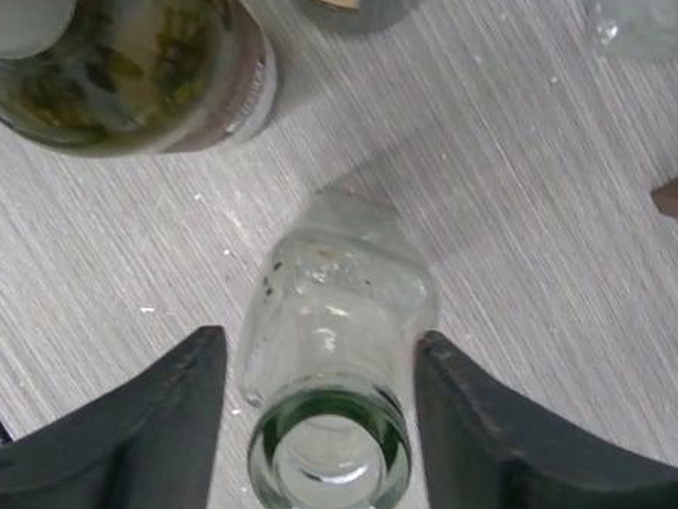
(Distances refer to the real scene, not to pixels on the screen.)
Question: What is the Euclidean distance between the spot at pixel (125, 377) and the spot at pixel (331, 496)? A rough figure will do. Write numbers in words.
Answer: Twenty-nine centimetres.

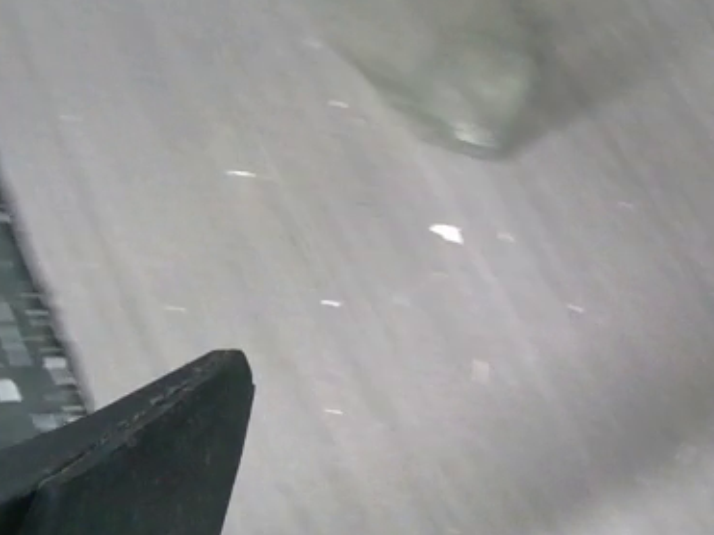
Question: What is the Euclidean distance between the spot at pixel (601, 464) and the spot at pixel (576, 16)? A rough figure will do. Write numbers in words.
Answer: Twenty centimetres.

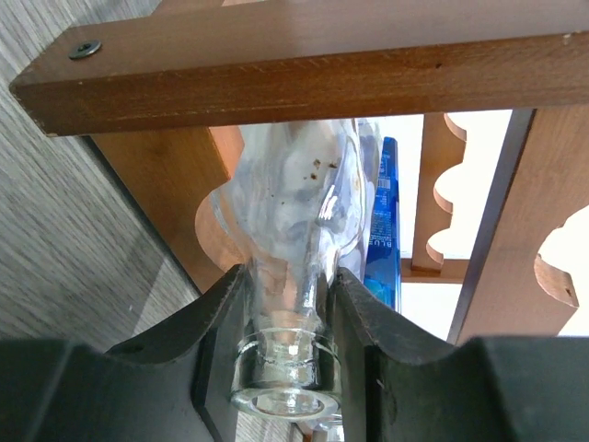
Question: What is the Euclidean distance between the spot at pixel (399, 93) and the spot at pixel (470, 331)? A rough figure will do. Write numbers in words.
Answer: Thirteen centimetres.

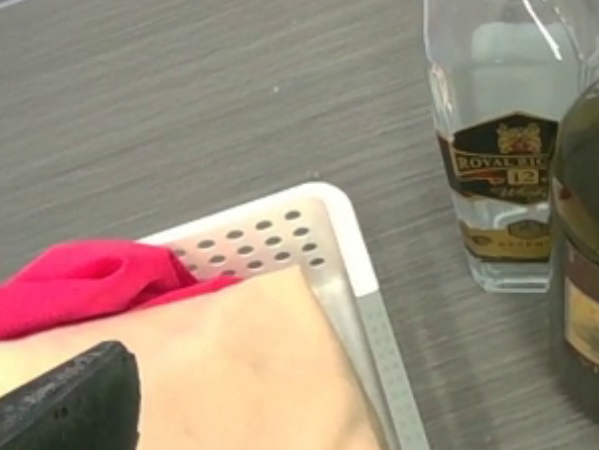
Question: What is the Euclidean distance between the spot at pixel (77, 430) and the spot at pixel (41, 51)? A rough figure will do. Write numbers in words.
Answer: Fifty-five centimetres.

